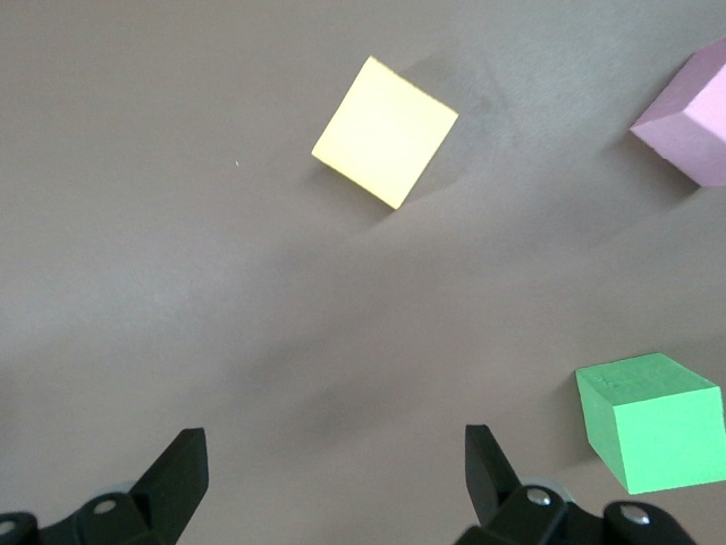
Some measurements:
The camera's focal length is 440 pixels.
<question>How wide is the yellow block from the gripper's point of view?</question>
<answer>0.060 m</answer>
<question>What depth does the camera see the yellow block at?</question>
<answer>0.249 m</answer>
